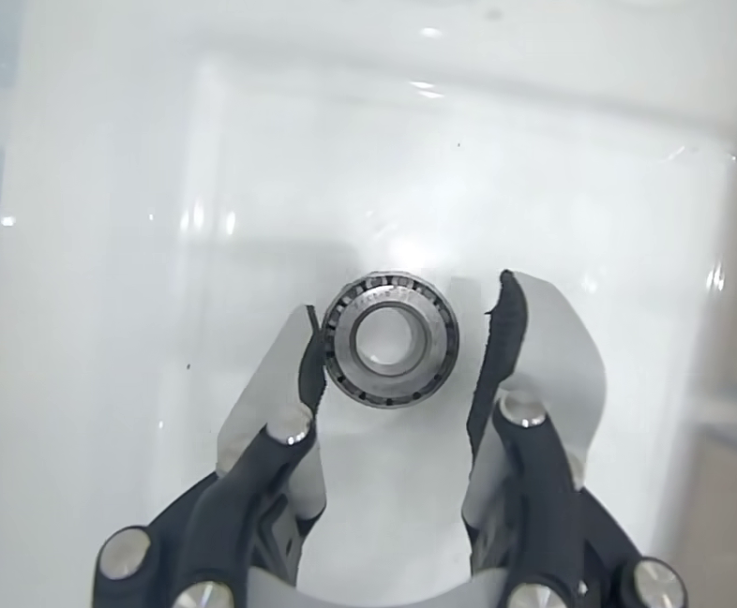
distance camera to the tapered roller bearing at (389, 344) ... 13.2 cm
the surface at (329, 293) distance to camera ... 13.6 cm
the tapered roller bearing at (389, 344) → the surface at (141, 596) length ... 8.4 cm
